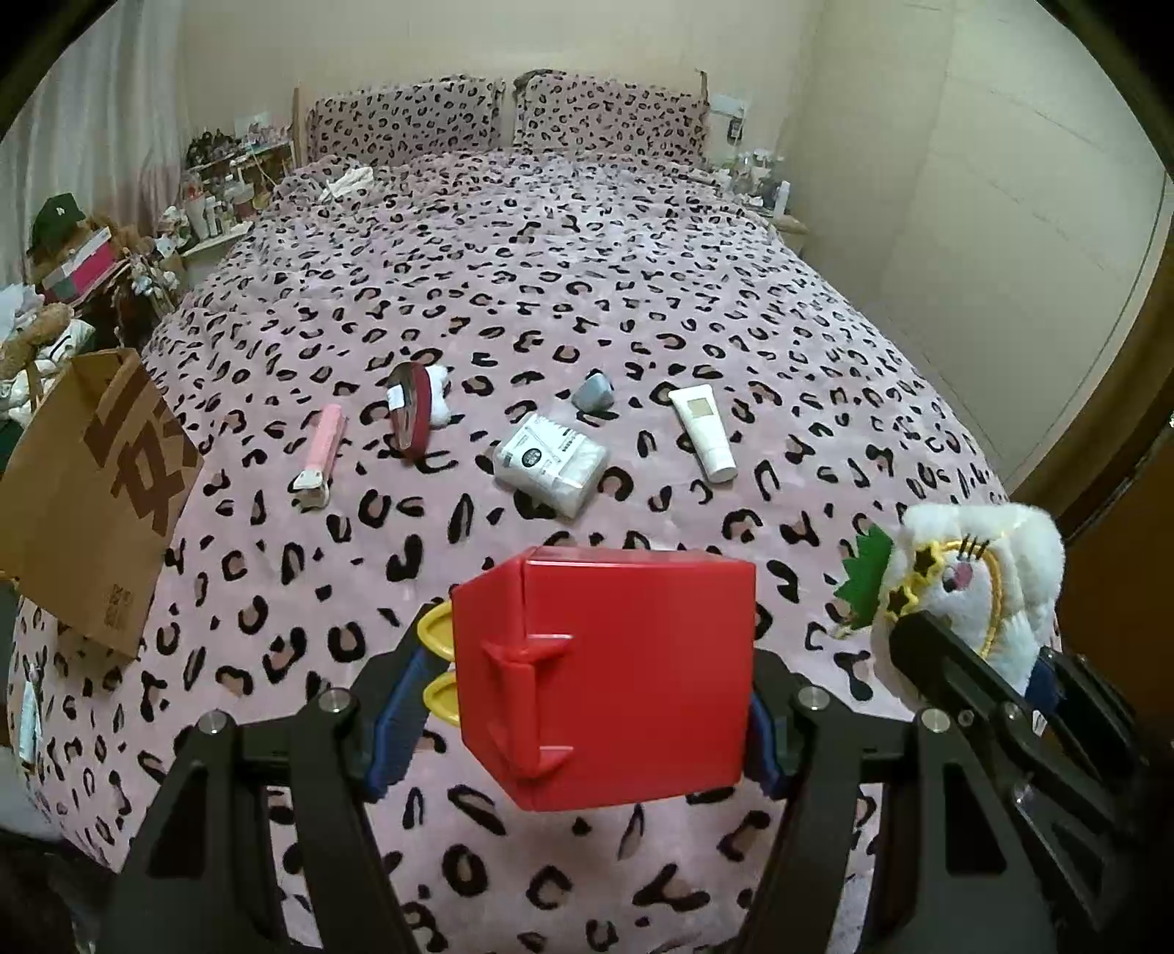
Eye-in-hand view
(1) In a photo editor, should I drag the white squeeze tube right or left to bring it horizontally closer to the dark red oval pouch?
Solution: left
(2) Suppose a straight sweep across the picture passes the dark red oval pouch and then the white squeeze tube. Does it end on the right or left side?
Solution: right
